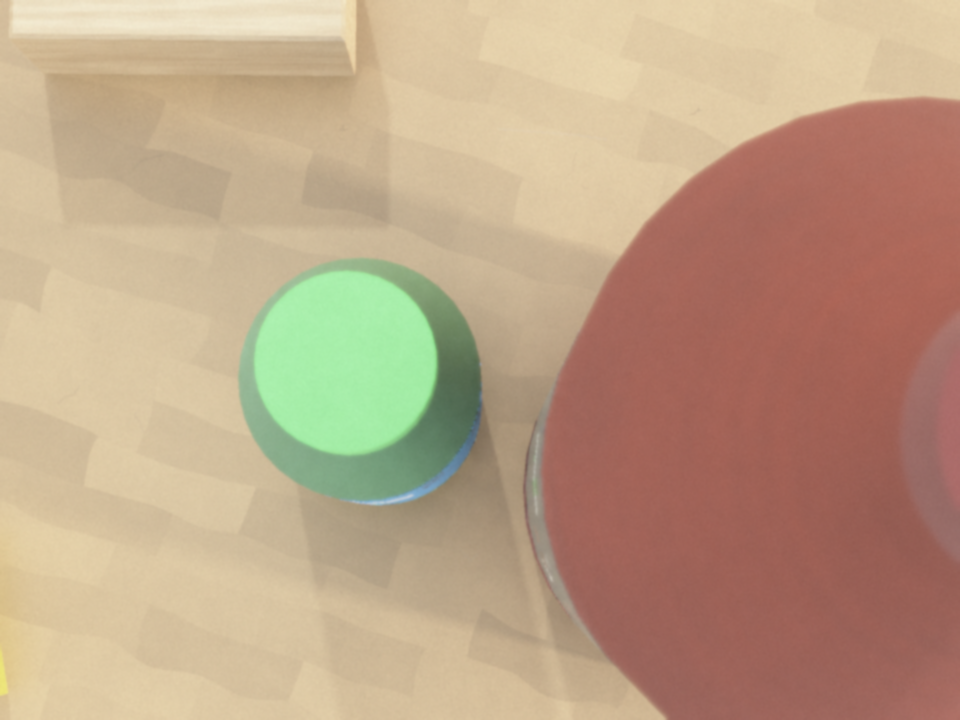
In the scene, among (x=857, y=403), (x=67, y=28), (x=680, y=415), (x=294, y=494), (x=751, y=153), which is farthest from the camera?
(x=294, y=494)

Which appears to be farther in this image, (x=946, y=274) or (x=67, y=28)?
(x=67, y=28)

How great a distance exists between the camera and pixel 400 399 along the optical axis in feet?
1.177

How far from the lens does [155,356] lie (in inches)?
19.47

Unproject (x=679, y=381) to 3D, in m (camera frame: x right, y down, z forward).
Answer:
(0.022, 0.002, 0.239)

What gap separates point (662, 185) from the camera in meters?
0.497

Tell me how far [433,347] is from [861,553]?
155mm

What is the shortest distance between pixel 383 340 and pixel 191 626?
153 millimetres

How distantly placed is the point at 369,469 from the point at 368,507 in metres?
0.108

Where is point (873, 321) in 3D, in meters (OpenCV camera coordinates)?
(0.039, -0.004, 0.214)

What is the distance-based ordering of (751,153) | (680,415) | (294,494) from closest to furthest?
1. (680,415)
2. (751,153)
3. (294,494)

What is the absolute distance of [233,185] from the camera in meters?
0.498

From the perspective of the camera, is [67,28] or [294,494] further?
[294,494]

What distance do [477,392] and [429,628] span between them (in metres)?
0.107

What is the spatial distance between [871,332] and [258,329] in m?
0.197

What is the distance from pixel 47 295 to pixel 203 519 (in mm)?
62

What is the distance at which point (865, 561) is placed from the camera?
0.699ft

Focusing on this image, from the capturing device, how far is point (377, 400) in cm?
35.9

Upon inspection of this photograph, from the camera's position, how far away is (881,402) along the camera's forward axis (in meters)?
0.206

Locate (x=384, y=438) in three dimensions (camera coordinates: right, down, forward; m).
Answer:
(-0.016, 0.013, 0.358)

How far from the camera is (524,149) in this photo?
1.634 feet

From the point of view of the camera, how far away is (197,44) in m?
0.467
